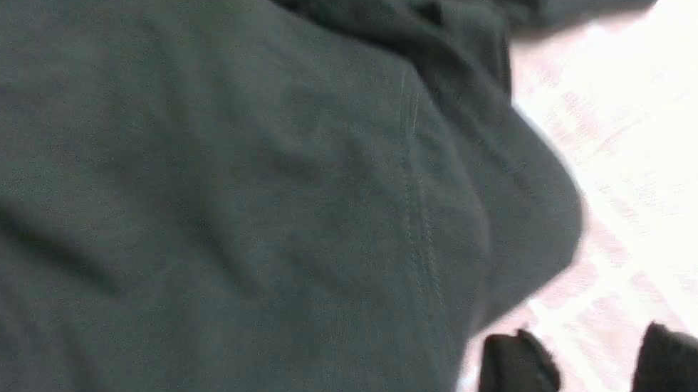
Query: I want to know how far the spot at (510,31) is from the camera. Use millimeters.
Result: 306mm
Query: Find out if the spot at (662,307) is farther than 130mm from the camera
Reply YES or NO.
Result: YES
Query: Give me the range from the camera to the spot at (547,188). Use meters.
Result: 0.278m
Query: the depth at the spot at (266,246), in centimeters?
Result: 23.5cm
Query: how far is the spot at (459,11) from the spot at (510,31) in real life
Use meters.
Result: 0.037m
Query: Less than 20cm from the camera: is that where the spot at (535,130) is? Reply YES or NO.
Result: NO
